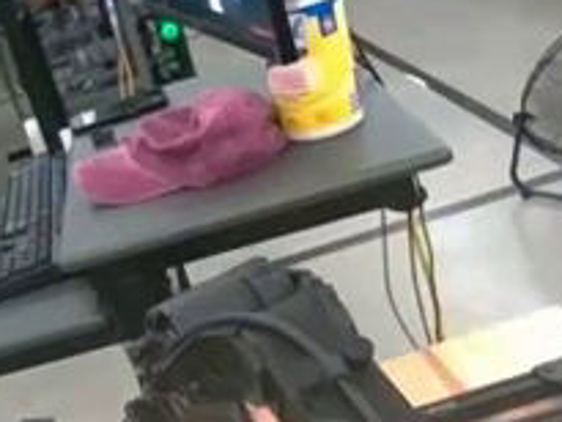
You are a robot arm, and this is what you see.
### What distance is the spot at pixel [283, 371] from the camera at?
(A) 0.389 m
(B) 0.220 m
A

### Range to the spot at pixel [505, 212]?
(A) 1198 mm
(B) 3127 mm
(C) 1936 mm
B

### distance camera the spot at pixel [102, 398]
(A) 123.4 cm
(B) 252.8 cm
B

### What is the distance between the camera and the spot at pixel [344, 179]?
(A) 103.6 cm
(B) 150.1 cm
A

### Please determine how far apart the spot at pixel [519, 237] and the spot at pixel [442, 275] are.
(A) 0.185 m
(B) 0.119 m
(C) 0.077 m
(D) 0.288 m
D

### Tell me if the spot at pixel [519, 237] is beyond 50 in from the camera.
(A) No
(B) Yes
B

